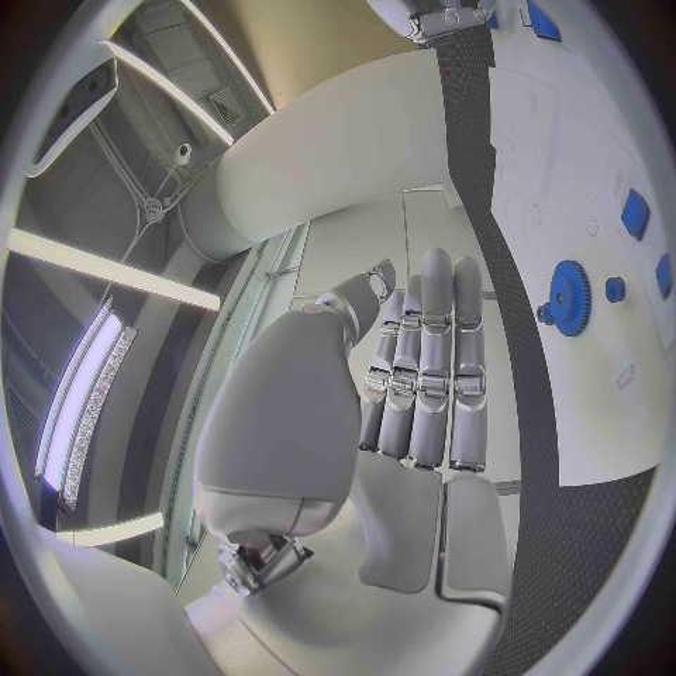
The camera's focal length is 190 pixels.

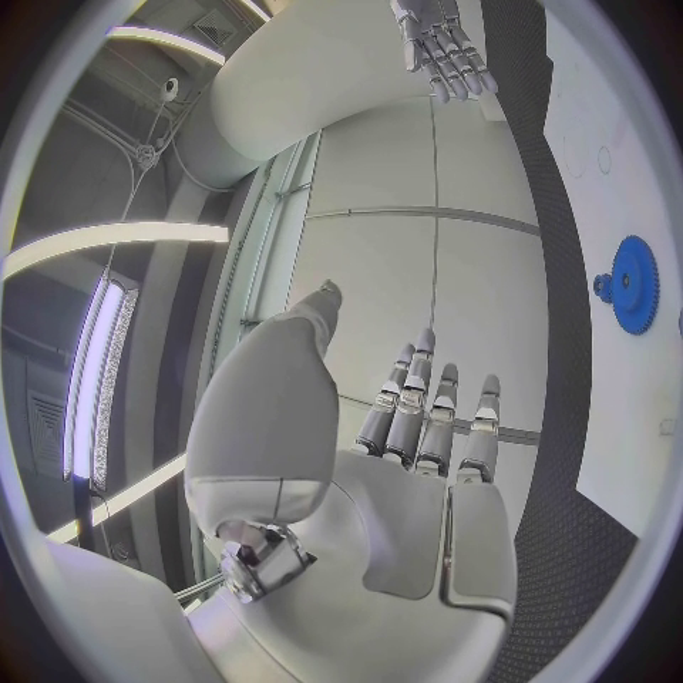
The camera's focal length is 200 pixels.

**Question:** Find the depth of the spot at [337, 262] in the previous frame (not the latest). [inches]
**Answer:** Somewhere near 54.4 inches.

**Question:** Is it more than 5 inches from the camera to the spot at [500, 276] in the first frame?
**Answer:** yes

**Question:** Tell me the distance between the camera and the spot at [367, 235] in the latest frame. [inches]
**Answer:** It's 38.3 inches away.

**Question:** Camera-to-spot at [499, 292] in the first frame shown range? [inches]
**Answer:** Roughly 12.0 inches from the viewpoint.

